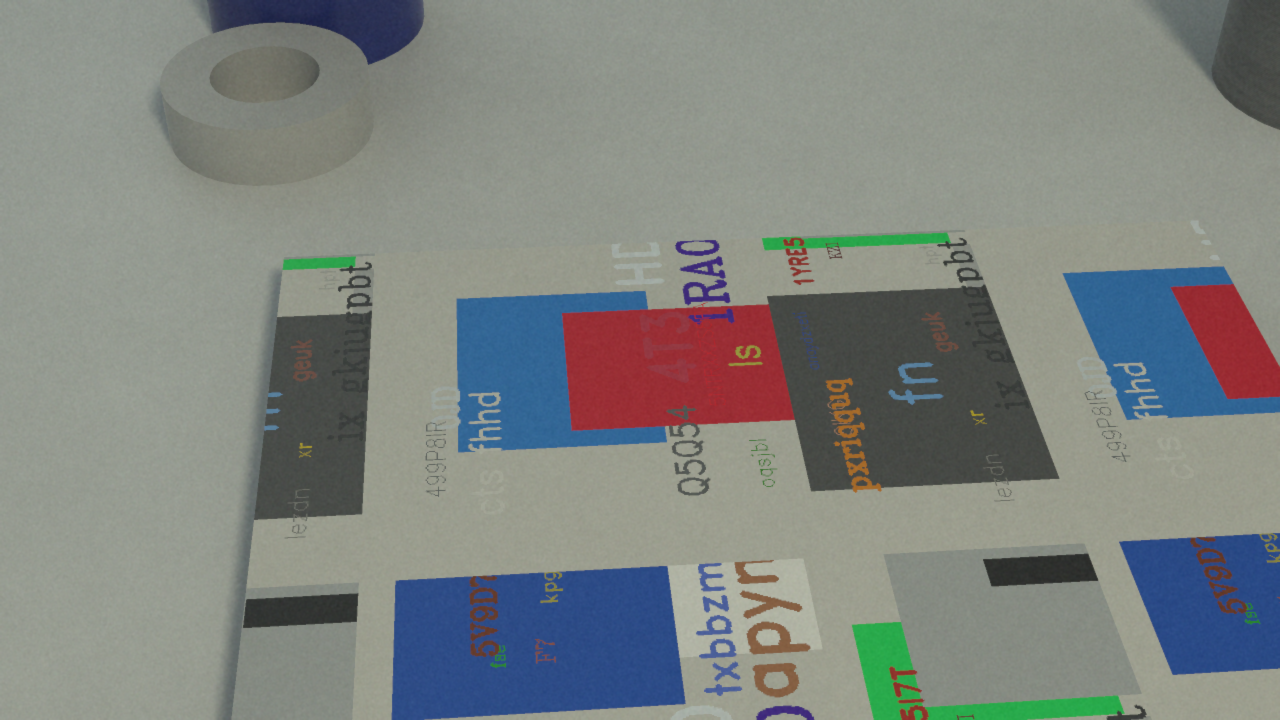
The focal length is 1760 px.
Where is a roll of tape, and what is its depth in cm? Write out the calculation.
Location: (267, 129)
Edges: (165, 114), (370, 93)
Span in pixels = sqrt((370 - 165)**2 + (114 - 93)**2) = 206 px
True span ~ 5.9 cm
Distance from the camera = focal length * true span / span in pixels = 1760 * 5.9 / 206 = 50.4 cm
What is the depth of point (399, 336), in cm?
43.3
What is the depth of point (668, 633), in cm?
36.1
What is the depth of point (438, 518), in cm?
38.5
